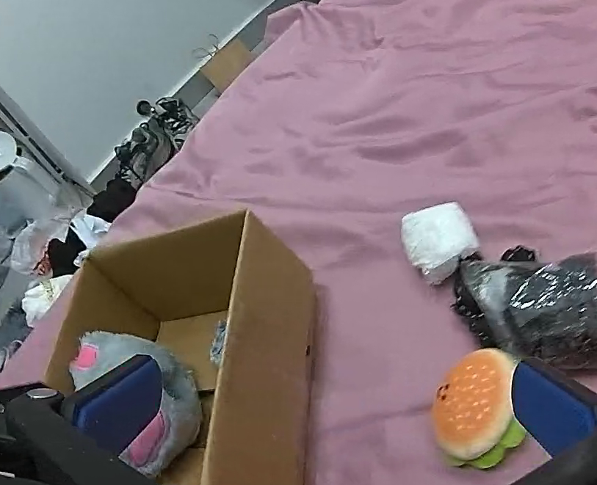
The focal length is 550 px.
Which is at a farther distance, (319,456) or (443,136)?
(443,136)

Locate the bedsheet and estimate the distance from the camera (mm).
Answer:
[540, 97], 380 mm

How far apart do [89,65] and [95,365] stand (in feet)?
3.96

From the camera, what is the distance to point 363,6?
1.798 feet

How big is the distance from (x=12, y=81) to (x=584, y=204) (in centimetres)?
130.8

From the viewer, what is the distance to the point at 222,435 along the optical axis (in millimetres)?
244

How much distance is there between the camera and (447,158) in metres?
0.39

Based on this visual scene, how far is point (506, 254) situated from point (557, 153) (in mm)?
95

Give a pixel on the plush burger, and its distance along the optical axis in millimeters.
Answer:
(478, 419), 246 millimeters

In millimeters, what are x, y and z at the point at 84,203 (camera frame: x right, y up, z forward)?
(-587, 104, 1424)

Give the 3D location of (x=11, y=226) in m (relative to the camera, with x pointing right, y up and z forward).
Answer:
(-0.879, 0.044, 1.514)

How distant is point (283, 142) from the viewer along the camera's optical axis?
0.50m

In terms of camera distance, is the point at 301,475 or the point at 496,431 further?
the point at 301,475

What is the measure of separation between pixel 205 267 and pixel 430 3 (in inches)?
13.84

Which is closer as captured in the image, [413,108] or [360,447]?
[360,447]

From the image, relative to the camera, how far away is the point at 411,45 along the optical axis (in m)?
0.49

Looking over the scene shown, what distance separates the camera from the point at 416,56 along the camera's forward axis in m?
0.48

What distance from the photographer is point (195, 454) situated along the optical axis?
1.128 feet

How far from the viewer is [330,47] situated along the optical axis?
546mm
